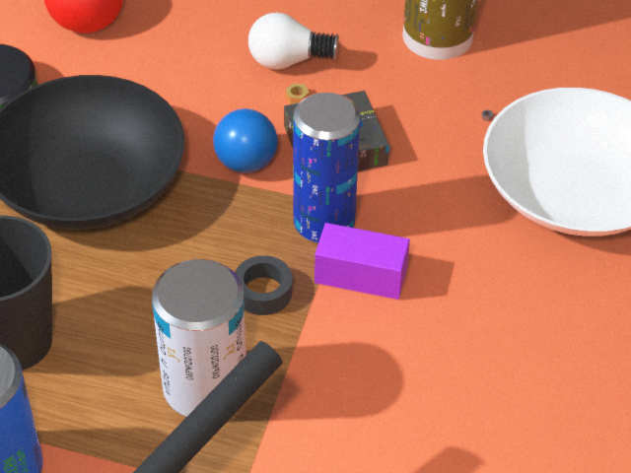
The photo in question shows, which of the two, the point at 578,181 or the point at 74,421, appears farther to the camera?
the point at 578,181

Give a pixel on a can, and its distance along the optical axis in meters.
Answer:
[197,329], 1.028 meters

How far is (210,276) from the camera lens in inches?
41.56

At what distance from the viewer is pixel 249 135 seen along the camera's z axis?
125.0 cm

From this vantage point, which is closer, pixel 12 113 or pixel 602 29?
pixel 12 113

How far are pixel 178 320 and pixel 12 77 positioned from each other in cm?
39.6

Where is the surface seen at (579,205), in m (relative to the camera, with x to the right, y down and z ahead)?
(0.230, -0.027, 1.265)

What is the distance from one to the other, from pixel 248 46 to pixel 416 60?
0.16 meters

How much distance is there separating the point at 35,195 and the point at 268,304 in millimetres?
241

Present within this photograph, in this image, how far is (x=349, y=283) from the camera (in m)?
1.20

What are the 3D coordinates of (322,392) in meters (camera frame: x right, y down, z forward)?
(0.006, 0.123, 1.138)

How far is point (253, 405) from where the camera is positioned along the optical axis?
1129 mm

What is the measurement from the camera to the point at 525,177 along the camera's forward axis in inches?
50.61

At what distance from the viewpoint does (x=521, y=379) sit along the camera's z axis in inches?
45.19

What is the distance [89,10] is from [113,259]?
0.906 ft

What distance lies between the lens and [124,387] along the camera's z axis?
3.735 ft

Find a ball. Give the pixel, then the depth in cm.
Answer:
(245,140), 124.9 cm

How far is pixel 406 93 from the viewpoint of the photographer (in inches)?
53.60

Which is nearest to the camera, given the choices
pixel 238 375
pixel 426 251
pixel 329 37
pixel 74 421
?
pixel 238 375
